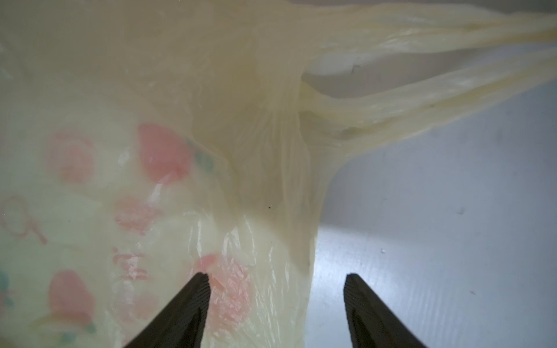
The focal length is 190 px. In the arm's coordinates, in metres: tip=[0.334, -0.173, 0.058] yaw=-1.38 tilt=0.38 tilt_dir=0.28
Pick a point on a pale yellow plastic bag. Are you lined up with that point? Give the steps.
Pale yellow plastic bag: at (175, 151)
Where the gripper would land: (280, 244)
Gap right in the image ≈ -0.072 m
Gap up in the image ≈ 0.061 m
Image right, in the arm's axes = (cos(yaw), sin(yaw)) = (cos(-1.38), sin(-1.38)) = (0.190, -0.982)
Image up, in the arm's axes = (-sin(yaw), cos(yaw)) = (0.982, 0.190)
Move = gap right * image right + gap up * image up = -0.072 * (0.190, -0.982) + 0.061 * (0.982, 0.190) = (0.046, 0.082) m
Target = tip + move = (0.334, -0.173) + (0.046, 0.082) = (0.380, -0.091) m
Length of the move = sqrt(0.046^2 + 0.082^2) = 0.094 m
Lined up (within 0.02 m)? 0.094 >= 0.02, so no
